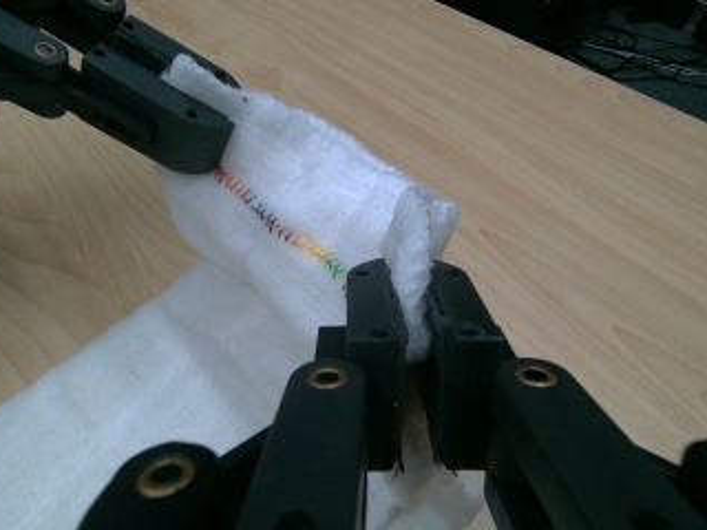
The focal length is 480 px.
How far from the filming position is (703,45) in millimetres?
1697

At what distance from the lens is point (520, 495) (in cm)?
6.8

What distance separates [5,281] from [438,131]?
242 mm

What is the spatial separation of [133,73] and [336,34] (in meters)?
0.279

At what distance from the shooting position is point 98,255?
23.2 cm

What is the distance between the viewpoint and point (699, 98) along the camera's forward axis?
1.486 meters

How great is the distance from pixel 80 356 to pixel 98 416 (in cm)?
3.0

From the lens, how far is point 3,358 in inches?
7.78

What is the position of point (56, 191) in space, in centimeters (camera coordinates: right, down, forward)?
(-16.0, -4.0, 26.1)

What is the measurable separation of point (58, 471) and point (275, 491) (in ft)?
0.516

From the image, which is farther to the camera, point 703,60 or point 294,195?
point 703,60

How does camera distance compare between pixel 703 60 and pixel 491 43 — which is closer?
pixel 491 43

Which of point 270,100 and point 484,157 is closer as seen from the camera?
point 270,100

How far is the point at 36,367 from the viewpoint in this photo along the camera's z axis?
0.641ft

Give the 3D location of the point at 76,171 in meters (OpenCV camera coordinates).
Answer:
(-0.155, -0.053, 0.270)

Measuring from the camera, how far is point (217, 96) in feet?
0.422

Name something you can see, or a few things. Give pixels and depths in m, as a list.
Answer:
- cloth (310, 204): 0.116 m

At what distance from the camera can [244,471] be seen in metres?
0.064
